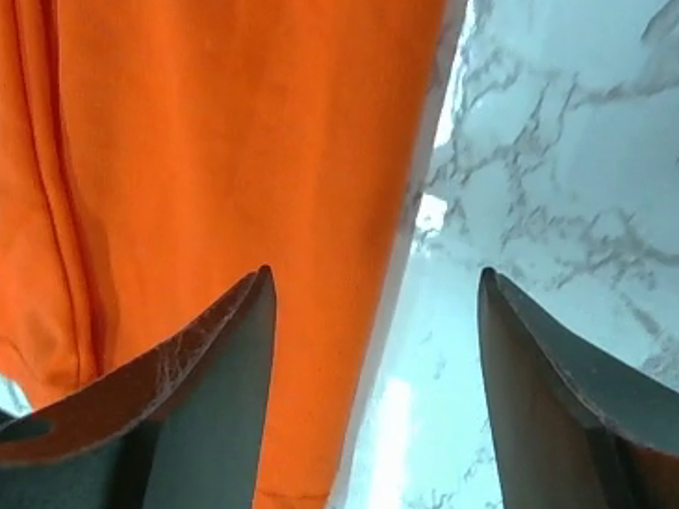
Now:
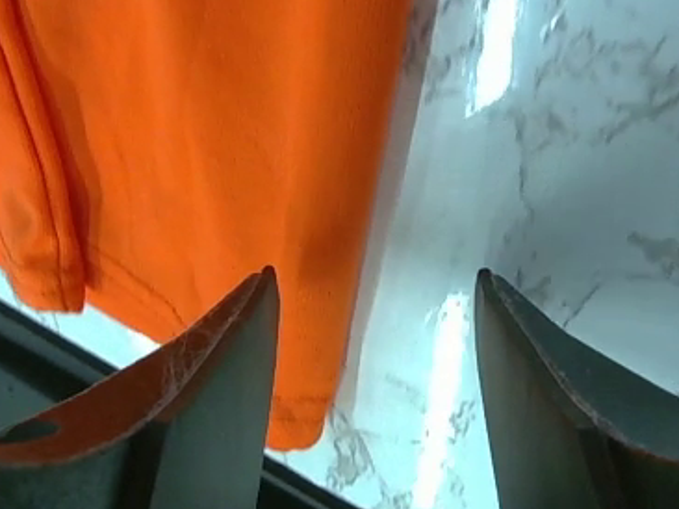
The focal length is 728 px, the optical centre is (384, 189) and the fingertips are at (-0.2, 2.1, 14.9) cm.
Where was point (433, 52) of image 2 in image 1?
[421, 215]
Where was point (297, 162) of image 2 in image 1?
[310, 301]
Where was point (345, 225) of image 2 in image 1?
[346, 350]
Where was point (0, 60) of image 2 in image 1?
[45, 207]
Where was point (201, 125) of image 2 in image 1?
[224, 267]
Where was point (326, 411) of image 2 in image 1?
[322, 507]
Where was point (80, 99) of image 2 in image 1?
[109, 238]
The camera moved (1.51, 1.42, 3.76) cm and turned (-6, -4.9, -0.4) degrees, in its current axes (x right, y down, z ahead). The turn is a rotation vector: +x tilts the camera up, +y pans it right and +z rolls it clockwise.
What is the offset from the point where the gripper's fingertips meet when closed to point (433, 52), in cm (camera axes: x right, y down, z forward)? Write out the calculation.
In image 1: (421, 215)
Lens distortion: small
Without the rotation = (421, 215) rotated by (6, 4.9, 0.4) degrees = (484, 139)
Parallax in y = 139 − 52 = 87 px
Pixels from centre = 139 − 189 = -50 px
Depth = (focal length × move down − pixels from centre × move ahead) / parallax = (728 × 1.42 − (-50) × 3.76) / 87 = (1033.76 − (-188)) / 87 = 1221.76 / 87 = 14.0 cm
Right of the camera = (x − centre x) × depth / focal length = (433 − 384) × 14.0 / 728 = 0.9 cm
Down from the camera = (y − centre y) × depth / focal length = (52 − 189) × 14.0 / 728 = -2.6 cm
Offset = (right, down, depth) − fingertips = (0.9, -2.6, 14.0) − (-0.2, 2.1, 14.9) = (1.1, -4.7, -0.9) cm
If I closed now, would that point be between the fingertips? no
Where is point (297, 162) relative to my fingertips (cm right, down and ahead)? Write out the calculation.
In image 1: (310, 301)
Lens distortion: small
Without the rotation = (310, 301) rotated by (6, 4.9, 0.4) degrees = (373, 223)
Parallax in x = 373 − 297 = 76 px
Pixels from centre = 373 − 384 = -11 px
Depth = (focal length × move right − pixels from centre × move ahead) / parallax = (728 × 1.51 − (-11) × 3.76) / 76 = (1099.28 − (-41.36)) / 76 = 1140.64 / 76 = 15.0 cm
Right of the camera = (x − centre x) × depth / focal length = (297 − 384) × 15.0 / 728 = -1.8 cm
Down from the camera = (y − centre y) × depth / focal length = (162 − 189) × 15.0 / 728 = -0.6 cm
Offset = (right, down, depth) − fingertips = (-1.8, -0.6, 15.0) − (-0.2, 2.1, 14.9) = (-1.6, -2.7, 0.1) cm
If I closed now, would that point be between the fingertips? no
